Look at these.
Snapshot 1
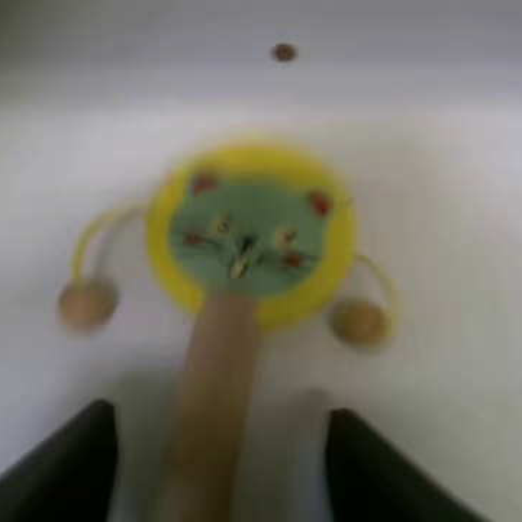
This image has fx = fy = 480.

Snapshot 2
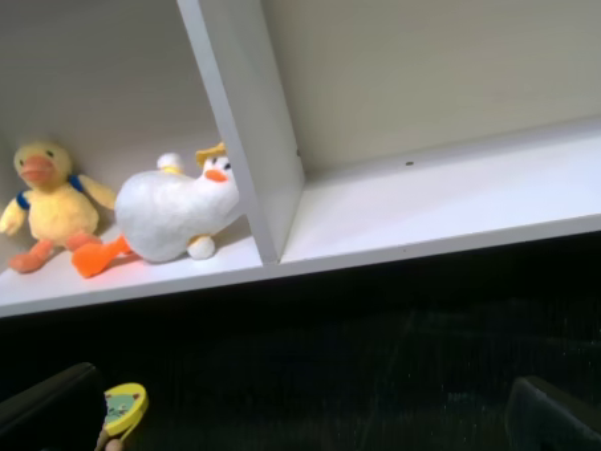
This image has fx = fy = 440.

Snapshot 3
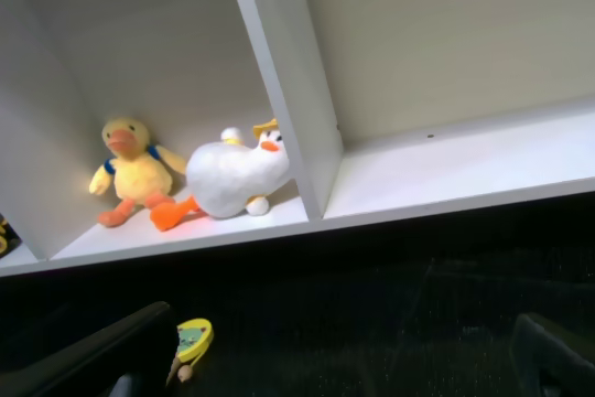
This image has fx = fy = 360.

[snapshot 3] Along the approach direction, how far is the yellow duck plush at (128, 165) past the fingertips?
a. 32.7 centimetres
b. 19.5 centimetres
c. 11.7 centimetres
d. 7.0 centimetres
a. 32.7 centimetres

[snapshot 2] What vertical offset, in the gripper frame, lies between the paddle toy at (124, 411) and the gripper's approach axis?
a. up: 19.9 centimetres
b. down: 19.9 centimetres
b. down: 19.9 centimetres

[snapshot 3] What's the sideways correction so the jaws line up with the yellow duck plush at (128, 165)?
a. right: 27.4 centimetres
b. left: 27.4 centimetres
b. left: 27.4 centimetres

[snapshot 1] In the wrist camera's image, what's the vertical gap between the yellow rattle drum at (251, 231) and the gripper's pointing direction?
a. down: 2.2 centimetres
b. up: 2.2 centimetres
b. up: 2.2 centimetres

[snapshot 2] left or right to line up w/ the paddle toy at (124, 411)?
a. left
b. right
a. left

